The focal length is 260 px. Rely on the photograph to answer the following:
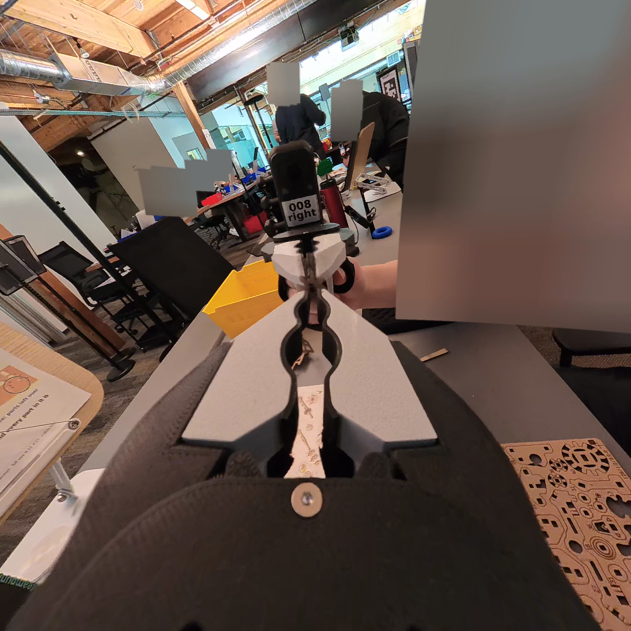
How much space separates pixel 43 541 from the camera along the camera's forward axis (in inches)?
14.51

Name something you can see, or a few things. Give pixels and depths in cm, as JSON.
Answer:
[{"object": "yellow bin", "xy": [245, 300], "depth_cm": 55.6}, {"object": "laser-cut wooden sheet", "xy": [580, 519], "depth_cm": 21.3}, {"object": "grey table", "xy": [495, 385], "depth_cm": 32.7}]

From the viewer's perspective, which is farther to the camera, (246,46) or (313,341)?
(246,46)

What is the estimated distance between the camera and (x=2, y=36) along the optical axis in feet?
10.30

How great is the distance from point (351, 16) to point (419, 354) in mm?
6658

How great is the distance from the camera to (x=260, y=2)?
13.840ft

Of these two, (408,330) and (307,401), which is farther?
(408,330)

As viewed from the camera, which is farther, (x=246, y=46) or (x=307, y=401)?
(x=246, y=46)

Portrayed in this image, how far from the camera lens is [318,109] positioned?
8.564 ft

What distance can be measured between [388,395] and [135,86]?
21.304ft

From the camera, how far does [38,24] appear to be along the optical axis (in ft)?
9.66

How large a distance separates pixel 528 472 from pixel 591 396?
267 millimetres

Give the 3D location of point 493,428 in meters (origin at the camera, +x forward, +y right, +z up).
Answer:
(0.291, 0.196, -0.124)

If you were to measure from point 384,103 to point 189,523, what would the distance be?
2297mm

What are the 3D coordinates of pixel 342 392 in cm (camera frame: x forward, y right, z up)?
(7.6, 0.8, -2.2)

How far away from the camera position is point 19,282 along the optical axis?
1886 mm

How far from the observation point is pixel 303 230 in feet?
0.93

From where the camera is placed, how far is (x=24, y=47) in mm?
3494
